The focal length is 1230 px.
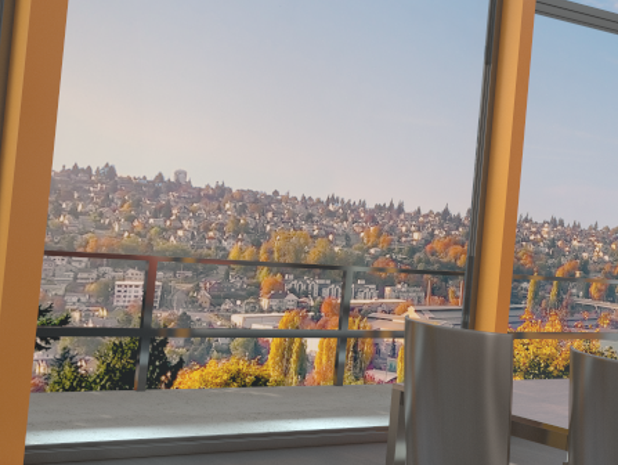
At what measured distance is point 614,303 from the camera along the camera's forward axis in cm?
824

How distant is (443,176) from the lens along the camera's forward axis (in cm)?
719

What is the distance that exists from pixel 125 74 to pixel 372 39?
1.58 meters

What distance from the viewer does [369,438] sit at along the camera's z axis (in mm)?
6948

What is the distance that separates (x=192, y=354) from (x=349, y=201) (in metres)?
1.25

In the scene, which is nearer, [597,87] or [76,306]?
[76,306]

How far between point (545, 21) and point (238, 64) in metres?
2.35

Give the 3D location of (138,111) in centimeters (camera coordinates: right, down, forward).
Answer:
(-82, -59, 593)

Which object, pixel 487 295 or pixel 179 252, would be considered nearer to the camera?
pixel 179 252

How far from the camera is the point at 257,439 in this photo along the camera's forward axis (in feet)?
21.2

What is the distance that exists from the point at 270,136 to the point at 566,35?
2.40 meters

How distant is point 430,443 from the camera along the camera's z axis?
152 inches

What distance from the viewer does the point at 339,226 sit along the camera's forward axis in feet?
22.1

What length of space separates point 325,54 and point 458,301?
175 cm

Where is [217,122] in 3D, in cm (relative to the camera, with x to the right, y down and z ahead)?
(-46, -56, 621)

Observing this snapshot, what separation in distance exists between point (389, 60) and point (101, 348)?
2.31 metres

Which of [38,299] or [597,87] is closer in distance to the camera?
[38,299]

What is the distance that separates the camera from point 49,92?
5426 millimetres

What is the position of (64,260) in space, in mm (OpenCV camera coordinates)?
(-1142, 130, 5749)

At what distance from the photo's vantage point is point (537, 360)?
7.80 meters

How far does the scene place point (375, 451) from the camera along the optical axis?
6703 mm

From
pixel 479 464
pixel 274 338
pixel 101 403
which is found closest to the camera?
pixel 479 464

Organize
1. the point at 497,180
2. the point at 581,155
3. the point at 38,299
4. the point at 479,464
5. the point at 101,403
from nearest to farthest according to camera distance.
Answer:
the point at 479,464 → the point at 38,299 → the point at 101,403 → the point at 497,180 → the point at 581,155
